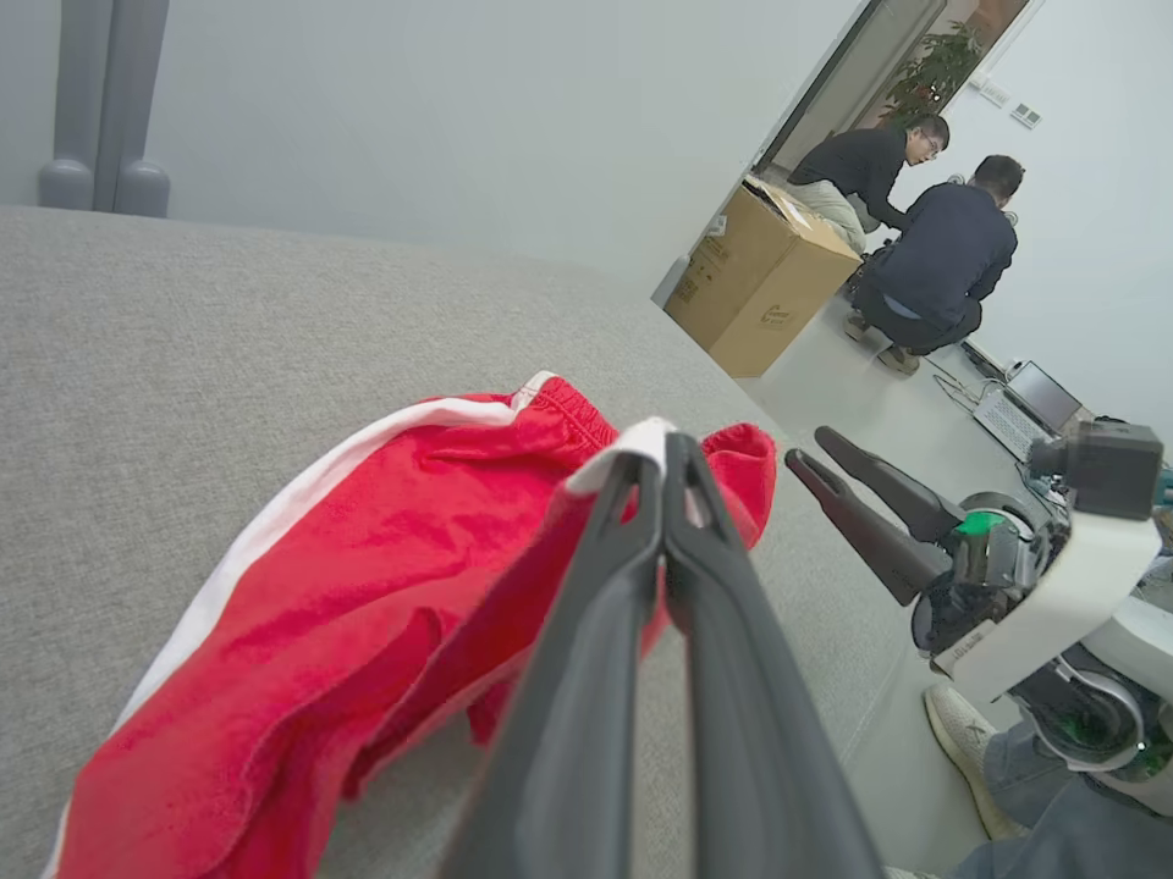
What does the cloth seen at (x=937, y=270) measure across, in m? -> approximately 0.49 m
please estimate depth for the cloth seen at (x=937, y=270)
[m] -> approximately 2.13 m
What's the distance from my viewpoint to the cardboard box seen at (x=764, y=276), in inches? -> approximately 48 in
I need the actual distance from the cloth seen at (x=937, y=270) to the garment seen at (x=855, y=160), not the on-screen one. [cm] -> approximately 86 cm
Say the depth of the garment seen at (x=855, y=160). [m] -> approximately 2.69 m
